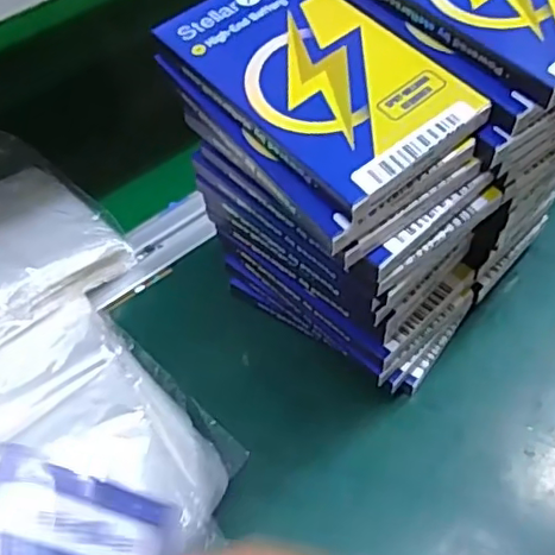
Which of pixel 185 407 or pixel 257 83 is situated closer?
pixel 257 83

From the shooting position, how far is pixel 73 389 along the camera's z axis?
39.7 centimetres

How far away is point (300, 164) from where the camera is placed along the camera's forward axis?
0.895ft

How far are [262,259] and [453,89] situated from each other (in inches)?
6.16

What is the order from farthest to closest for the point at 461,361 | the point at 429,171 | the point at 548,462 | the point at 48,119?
the point at 48,119 → the point at 461,361 → the point at 548,462 → the point at 429,171

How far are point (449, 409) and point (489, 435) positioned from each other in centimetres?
2.5

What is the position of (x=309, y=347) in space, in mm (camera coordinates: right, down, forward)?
(20, 44, 427)

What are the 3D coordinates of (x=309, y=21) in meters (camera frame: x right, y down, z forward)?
(0.015, -0.114, 0.307)

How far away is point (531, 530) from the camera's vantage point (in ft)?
1.122

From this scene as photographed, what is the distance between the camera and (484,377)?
1.297 feet

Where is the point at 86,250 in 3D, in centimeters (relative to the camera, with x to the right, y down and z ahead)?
(-11.8, -1.7, 43.6)

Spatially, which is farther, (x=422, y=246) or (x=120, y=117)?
(x=120, y=117)

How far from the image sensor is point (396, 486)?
1.191ft

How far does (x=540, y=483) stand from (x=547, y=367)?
0.232 feet

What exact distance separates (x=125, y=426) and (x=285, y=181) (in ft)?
0.577

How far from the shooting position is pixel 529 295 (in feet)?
1.380

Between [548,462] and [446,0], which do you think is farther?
[548,462]

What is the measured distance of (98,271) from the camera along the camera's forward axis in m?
0.445

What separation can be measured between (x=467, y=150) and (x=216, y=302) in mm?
215

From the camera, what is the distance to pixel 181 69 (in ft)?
1.018

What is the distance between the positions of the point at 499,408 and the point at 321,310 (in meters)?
0.117

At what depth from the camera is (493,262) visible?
40.5cm

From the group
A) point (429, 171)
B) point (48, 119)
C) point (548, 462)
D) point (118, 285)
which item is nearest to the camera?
point (429, 171)
